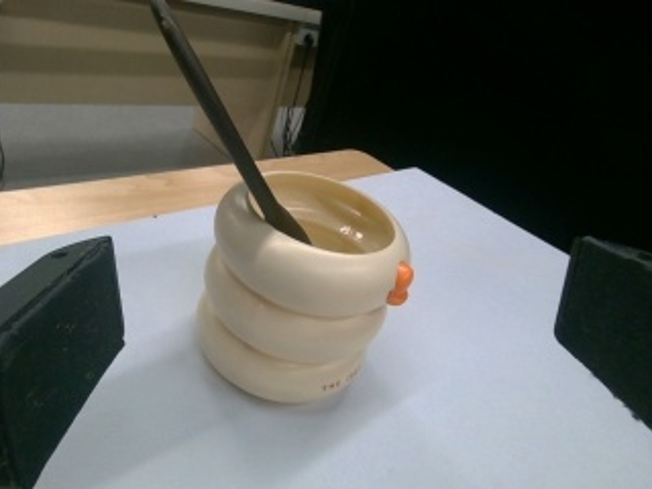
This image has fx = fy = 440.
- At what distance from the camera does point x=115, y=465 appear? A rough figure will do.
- It's roughly 19 cm from the lens.
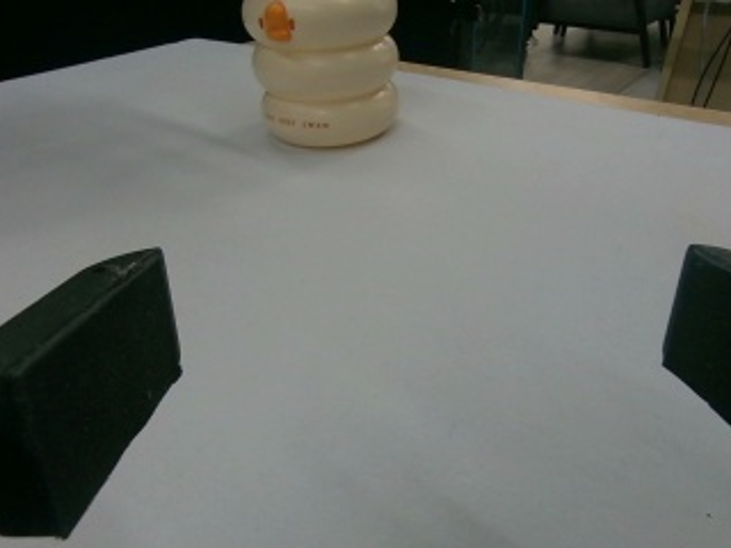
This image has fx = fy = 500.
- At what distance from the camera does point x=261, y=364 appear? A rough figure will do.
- It's roughly 19 cm from the lens.
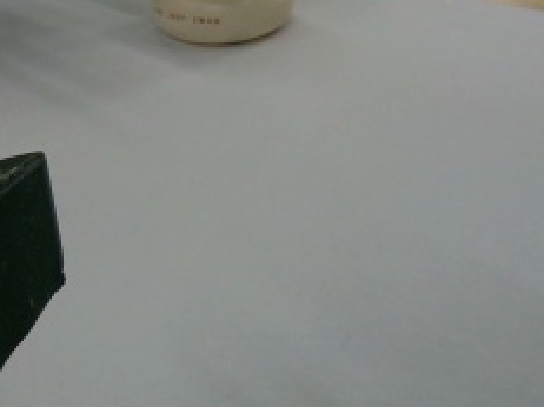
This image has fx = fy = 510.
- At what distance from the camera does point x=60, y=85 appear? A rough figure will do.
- It's roughly 31 cm from the lens.
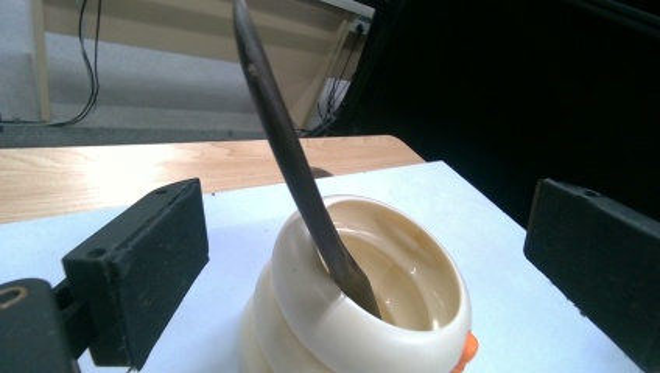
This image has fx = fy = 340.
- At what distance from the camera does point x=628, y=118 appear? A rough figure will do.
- It's roughly 90 cm from the lens.
